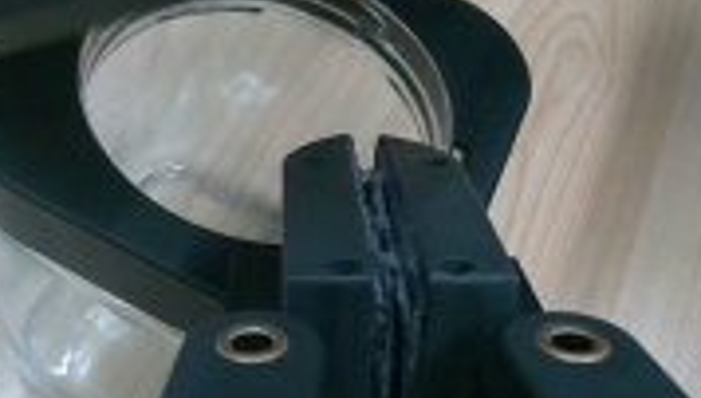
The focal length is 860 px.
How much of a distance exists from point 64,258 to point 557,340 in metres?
0.070

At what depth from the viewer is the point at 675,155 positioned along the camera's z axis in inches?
10.52

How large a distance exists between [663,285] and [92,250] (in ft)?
0.569

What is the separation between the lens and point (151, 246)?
100mm

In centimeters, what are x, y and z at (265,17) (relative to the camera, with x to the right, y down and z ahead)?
(-1.6, -3.3, 15.8)

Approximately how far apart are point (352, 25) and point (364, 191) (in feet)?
0.175

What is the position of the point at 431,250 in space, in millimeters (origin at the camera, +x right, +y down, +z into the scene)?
(8, 5, 86)

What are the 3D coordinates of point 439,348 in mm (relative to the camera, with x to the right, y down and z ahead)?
(8, 14, 83)

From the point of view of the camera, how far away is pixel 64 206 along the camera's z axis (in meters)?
0.110

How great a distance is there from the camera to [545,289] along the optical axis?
225 mm

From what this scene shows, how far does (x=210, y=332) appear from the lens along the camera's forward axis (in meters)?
0.076

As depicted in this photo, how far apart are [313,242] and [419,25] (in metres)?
0.062

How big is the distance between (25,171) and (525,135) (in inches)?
6.77

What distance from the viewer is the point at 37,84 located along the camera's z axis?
12.0cm

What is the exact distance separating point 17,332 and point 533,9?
20.0 centimetres

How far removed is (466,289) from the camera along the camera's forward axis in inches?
3.21

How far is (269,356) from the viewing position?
0.244 feet

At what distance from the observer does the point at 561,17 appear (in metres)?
0.291
